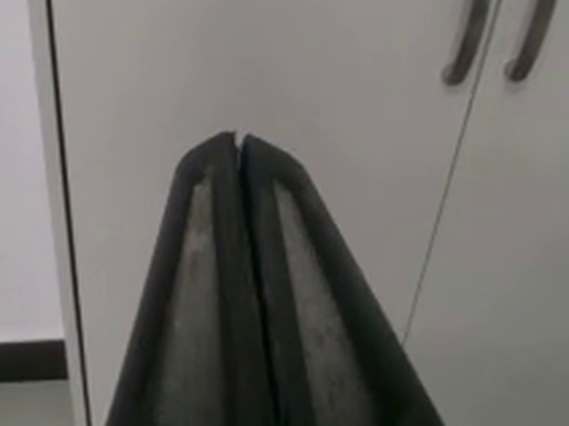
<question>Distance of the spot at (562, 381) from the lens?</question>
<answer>86.9 cm</answer>
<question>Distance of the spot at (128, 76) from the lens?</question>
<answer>54.4 cm</answer>
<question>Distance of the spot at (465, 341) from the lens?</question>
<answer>80.3 cm</answer>
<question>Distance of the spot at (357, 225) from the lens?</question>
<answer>67.4 cm</answer>
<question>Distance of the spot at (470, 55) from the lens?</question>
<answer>57.9 cm</answer>
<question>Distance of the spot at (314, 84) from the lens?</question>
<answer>58.0 cm</answer>
